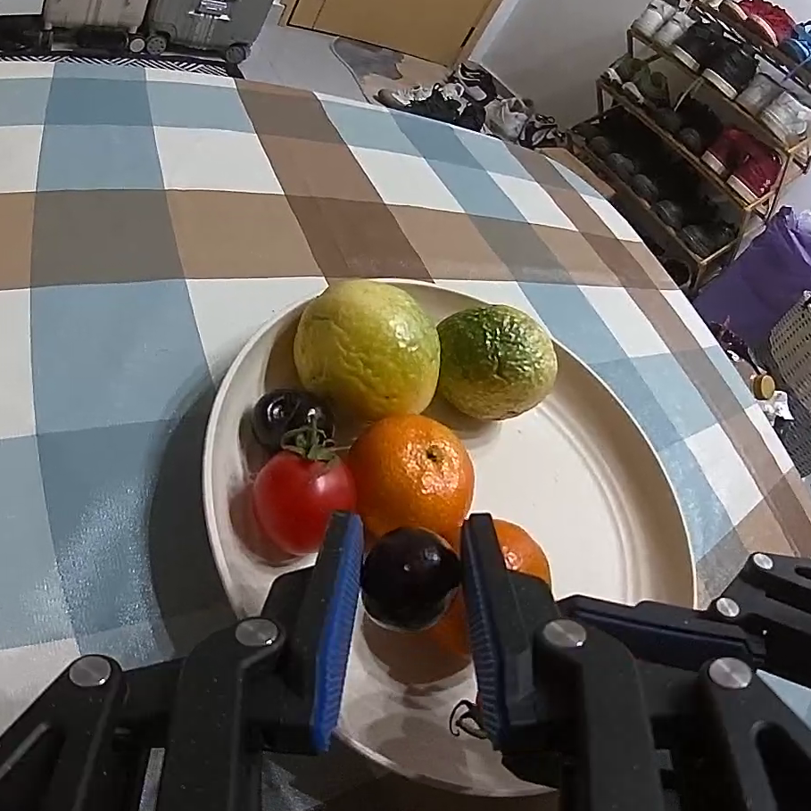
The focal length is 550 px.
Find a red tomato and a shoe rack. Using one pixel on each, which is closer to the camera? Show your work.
Red tomato: pixel (298, 492), depth ≈ 14.3 cm
Shoe rack: pixel (684, 81), depth ≈ 138.5 cm
Depths: 14.3 < 138.5
Closer: red tomato
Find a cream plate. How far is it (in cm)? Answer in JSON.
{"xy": [575, 472], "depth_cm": 24.2}
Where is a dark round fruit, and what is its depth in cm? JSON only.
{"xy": [412, 573], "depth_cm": 11.5}
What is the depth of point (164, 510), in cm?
15.2
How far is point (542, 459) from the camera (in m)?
0.237
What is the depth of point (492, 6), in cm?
206.2
